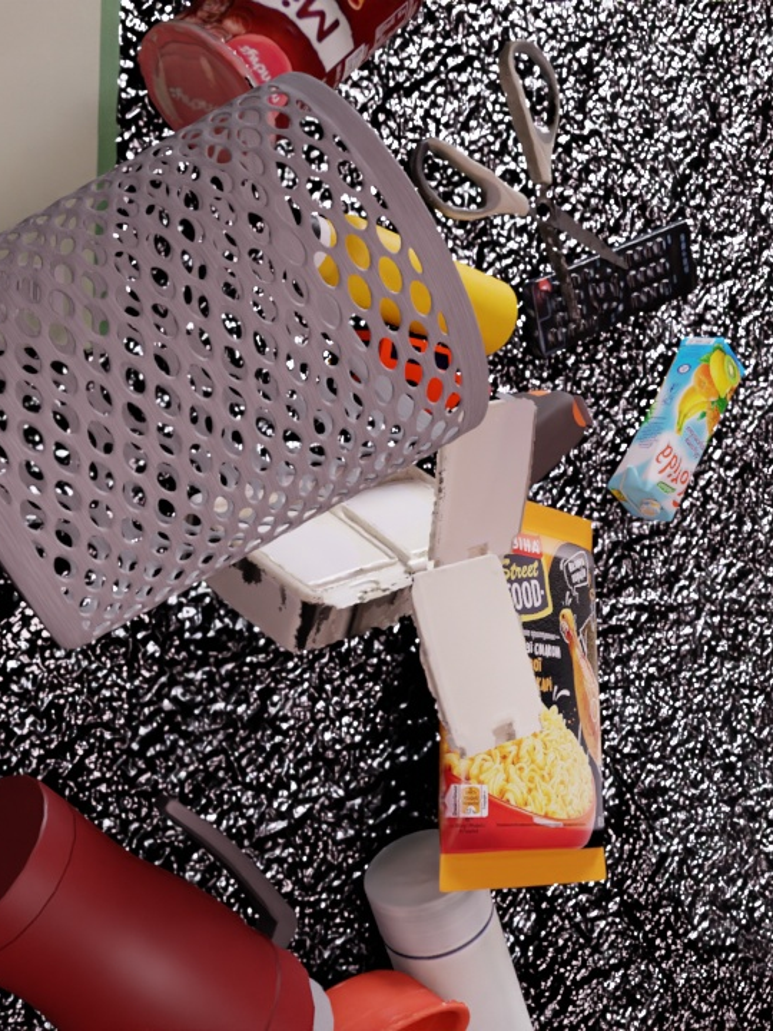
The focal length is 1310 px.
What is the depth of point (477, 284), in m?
0.65
